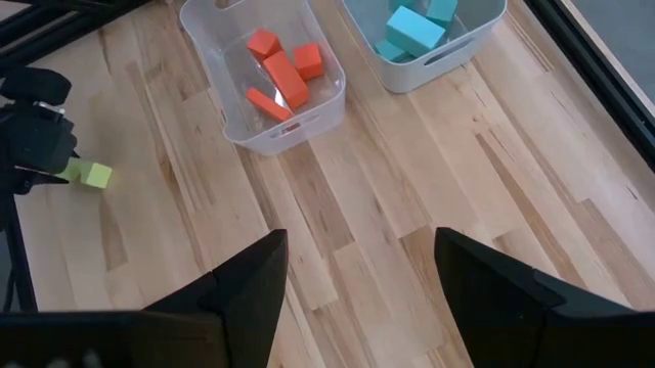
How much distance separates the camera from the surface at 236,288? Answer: 6.6 cm
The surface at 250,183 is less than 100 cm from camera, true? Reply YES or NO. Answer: YES
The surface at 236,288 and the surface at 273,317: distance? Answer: 2.7 cm
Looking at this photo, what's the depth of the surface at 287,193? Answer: 40.6 cm
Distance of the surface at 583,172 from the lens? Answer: 36.4 cm
